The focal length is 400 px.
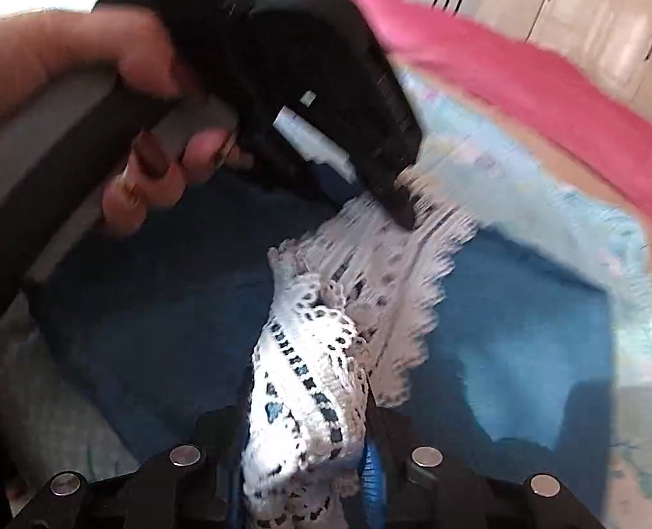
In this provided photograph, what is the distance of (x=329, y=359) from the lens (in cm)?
9.8

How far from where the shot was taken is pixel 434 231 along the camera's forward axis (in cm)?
20.2

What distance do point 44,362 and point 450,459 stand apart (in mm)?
148

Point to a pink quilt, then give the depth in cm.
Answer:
(601, 116), 61.3 cm

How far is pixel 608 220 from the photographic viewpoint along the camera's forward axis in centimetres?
39.6

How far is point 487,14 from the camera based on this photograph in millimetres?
2169

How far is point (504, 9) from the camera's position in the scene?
2068mm

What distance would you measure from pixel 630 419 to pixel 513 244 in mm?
138

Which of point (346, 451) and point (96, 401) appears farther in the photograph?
point (96, 401)

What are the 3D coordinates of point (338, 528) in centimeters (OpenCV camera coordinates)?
(0.4, 7.5, 9.6)

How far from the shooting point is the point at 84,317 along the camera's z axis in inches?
5.24

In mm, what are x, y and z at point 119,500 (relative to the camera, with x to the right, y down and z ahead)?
(-41, 47, 62)

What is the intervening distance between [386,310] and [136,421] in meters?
0.104

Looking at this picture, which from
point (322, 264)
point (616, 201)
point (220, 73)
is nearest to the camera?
point (220, 73)

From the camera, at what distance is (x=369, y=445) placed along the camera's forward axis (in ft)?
0.281

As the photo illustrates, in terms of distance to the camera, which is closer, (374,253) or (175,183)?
(175,183)

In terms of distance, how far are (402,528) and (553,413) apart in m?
0.126

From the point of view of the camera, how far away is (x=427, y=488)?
6.9cm
